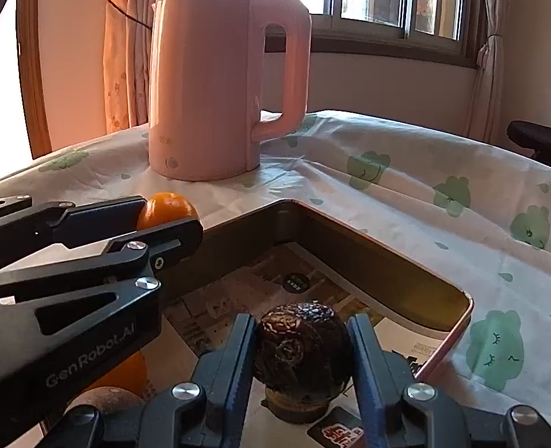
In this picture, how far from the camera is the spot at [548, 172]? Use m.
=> Roughly 0.297 m from the viewpoint.
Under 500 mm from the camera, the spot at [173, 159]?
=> yep
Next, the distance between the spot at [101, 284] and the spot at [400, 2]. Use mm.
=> ~1907 mm
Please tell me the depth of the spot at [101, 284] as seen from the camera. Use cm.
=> Looks like 10.4 cm.
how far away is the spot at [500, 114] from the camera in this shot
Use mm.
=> It's roughly 1997 mm from the lens.
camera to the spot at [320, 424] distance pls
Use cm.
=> Close to 14.9 cm.
